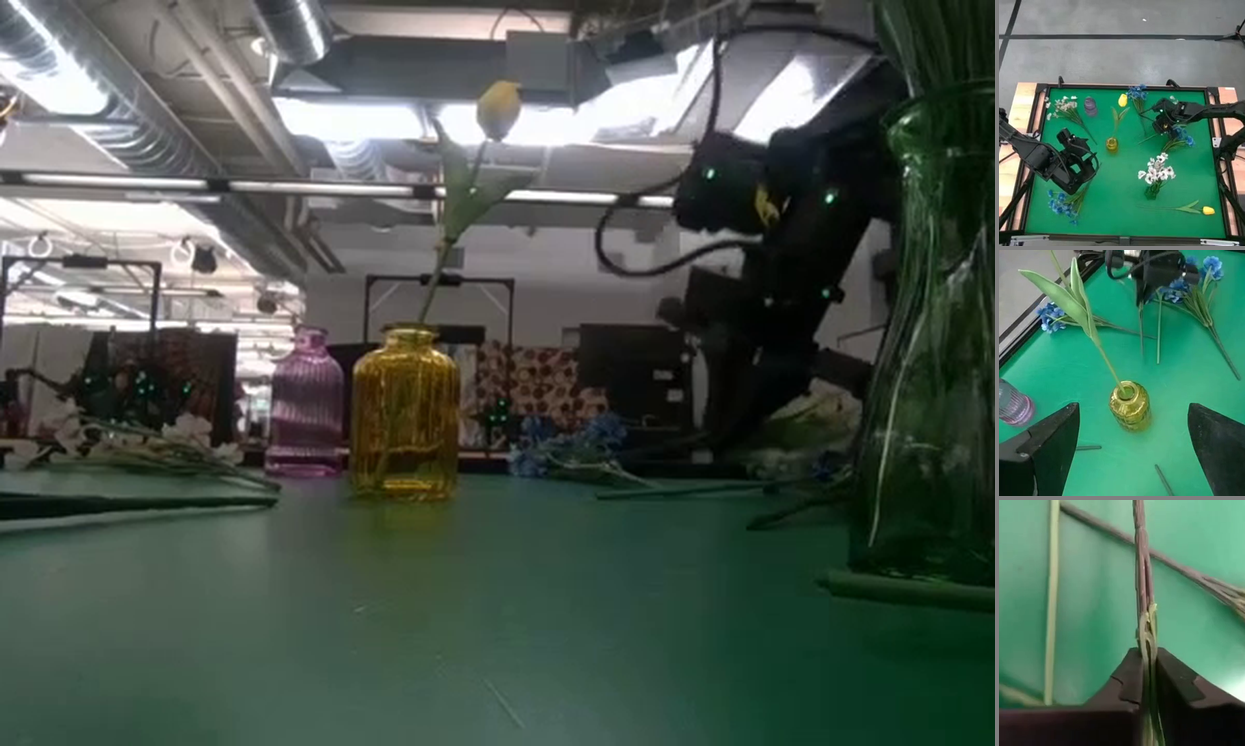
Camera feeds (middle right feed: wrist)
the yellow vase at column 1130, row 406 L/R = right
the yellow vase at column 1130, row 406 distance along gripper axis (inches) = 7.1
